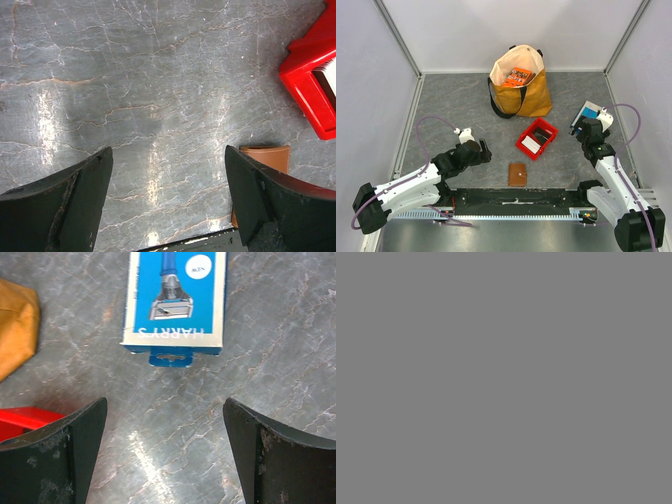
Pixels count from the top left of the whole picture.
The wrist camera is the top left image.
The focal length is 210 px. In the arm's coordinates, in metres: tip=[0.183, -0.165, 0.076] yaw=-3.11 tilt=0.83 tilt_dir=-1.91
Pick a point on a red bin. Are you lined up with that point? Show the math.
Red bin: at (309, 79)
Going straight down, the gripper lands at: (144, 139)
Error right in the image ≈ 0.175 m
Error up in the image ≈ 0.063 m
Image right, in the arm's axes = (cos(yaw), sin(yaw)) = (cos(-3.11), sin(-3.11)) = (-1.000, -0.032)
Image up, in the arm's axes = (-sin(yaw), cos(yaw)) = (0.032, -1.000)
Move = error right × image right + error up × image up = 0.175 × (-1.000, -0.032) + 0.063 × (0.032, -1.000) = (-0.173, -0.069) m
New position = tip + move = (0.183, -0.165) + (-0.173, -0.069) = (0.010, -0.234) m
Distance to move = √((-0.173)² + (-0.069)²) = 0.186 m
Lined up (within 0.02 m)? 0.186 ≥ 0.02, so no
